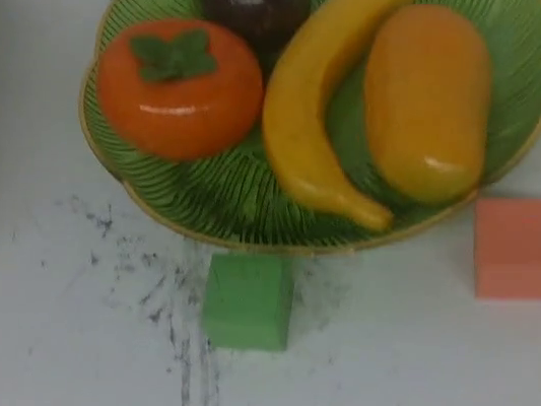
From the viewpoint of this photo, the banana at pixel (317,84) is 47.9 cm away.
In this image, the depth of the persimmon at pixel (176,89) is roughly 45.7 cm.
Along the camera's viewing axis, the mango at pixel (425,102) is 43.5 cm out.
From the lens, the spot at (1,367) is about 45.7 cm away.
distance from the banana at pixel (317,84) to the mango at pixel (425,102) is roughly 6.7 cm
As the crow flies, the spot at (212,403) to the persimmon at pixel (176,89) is 15.4 cm.
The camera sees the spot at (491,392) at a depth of 41.2 cm.
